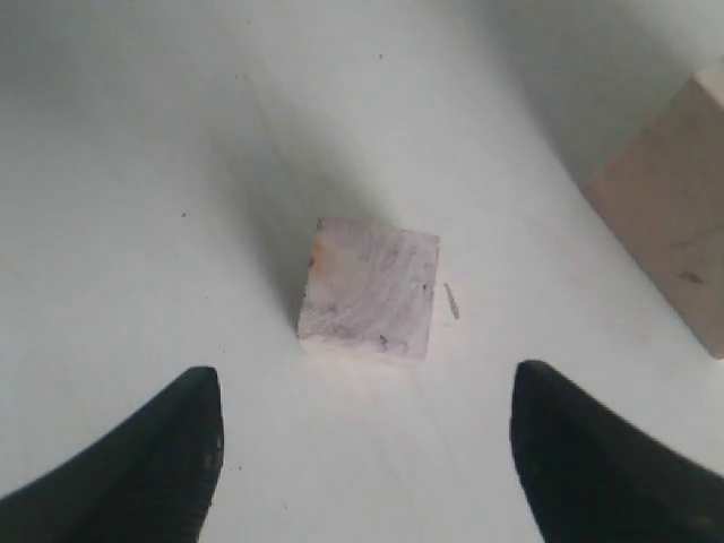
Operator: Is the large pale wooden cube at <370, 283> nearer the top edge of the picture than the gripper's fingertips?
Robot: Yes
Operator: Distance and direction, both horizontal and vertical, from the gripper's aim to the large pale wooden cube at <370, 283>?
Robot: Right by 0.2 cm, then up by 0.6 cm
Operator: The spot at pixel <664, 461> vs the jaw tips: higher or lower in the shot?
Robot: Lower
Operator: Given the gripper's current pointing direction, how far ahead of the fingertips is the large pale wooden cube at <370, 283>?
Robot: 5.1 cm
